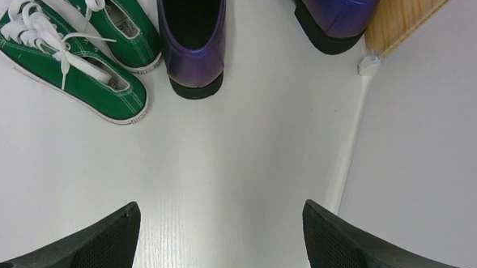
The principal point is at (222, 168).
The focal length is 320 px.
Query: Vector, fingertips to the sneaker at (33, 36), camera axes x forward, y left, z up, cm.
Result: [21.2, 21.6, 17.0]
